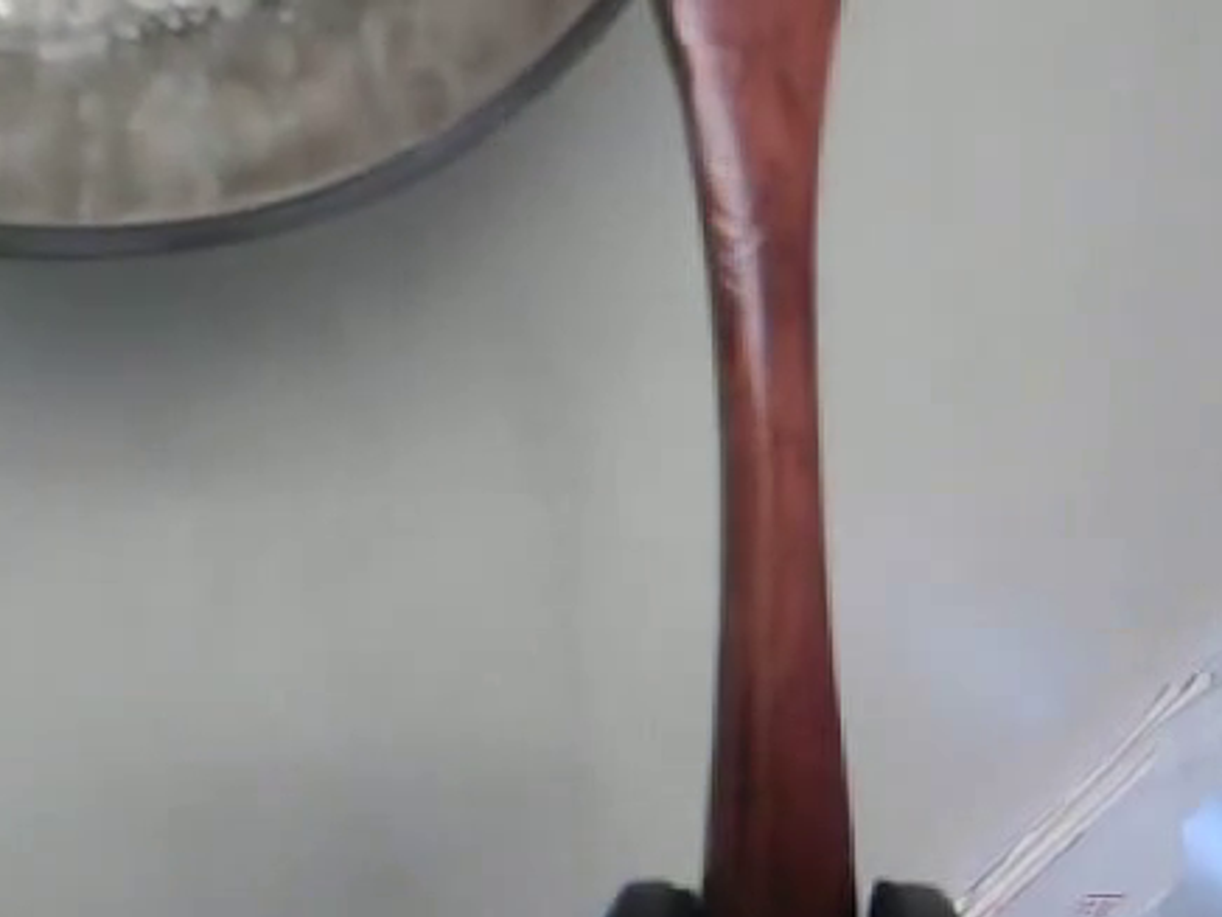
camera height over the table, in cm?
It's 20.1 centimeters up.
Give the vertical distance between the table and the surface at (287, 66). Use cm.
Its height is 4.6 centimeters.
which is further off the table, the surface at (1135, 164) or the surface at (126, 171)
It's the surface at (126, 171).
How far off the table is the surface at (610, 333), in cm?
It's 0.0 centimeters up.
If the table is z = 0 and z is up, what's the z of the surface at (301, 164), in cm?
It's 6.1 centimeters up.
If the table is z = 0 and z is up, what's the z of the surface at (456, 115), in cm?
It's 6.6 centimeters up.
